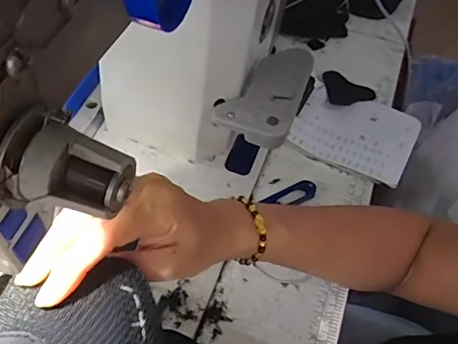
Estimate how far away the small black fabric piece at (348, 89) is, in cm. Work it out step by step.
Edges: (322, 73), (374, 99)
True span ≈ 7.0 cm
Apparent span = √((374 − 322)² + (99 − 73)²) = 58 px
Focal length ≈ 460 px
Distance = focal length × true span ÷ apparent span = 460 × 7.0 ÷ 58 = 55.5 cm
